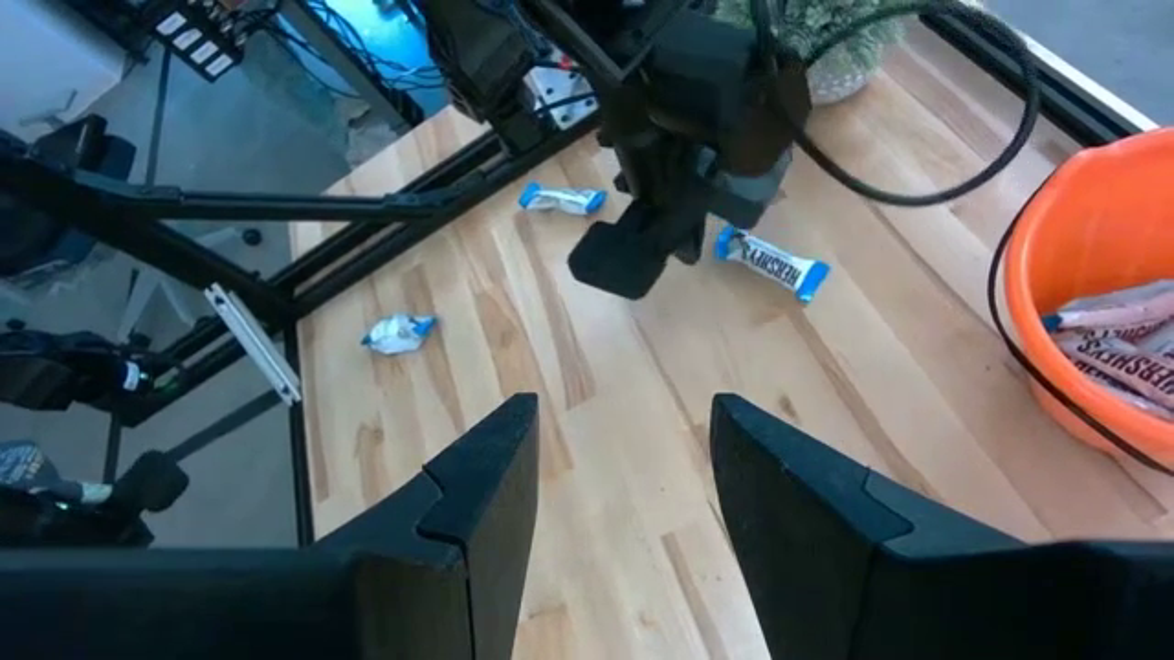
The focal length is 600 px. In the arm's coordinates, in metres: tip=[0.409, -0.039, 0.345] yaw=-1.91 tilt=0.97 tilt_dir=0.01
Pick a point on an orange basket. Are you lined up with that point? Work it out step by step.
Orange basket: pixel (1090, 235)
Where the gripper would land if lowered vertically: (844, 603)
Error right in the image ≈ 0.173 m
Error up in the image ≈ 0.173 m
Image right, in the arm's axes = (cos(yaw), sin(yaw)) = (cos(-1.91), sin(-1.91)) = (-0.333, -0.943)
Image up, in the arm's axes = (-sin(yaw), cos(yaw)) = (0.943, -0.333)
Move = error right × image right + error up × image up = 0.173 × (-0.333, -0.943) + 0.173 × (0.943, -0.333) = (0.106, -0.221) m
Goal = tip + move = (0.409, -0.039) + (0.106, -0.221) = (0.515, -0.260) m
Length of the move = √(0.106² + (-0.221)²) = 0.245 m
Lined up (within 0.02 m)? 0.245 ≥ 0.02, so no
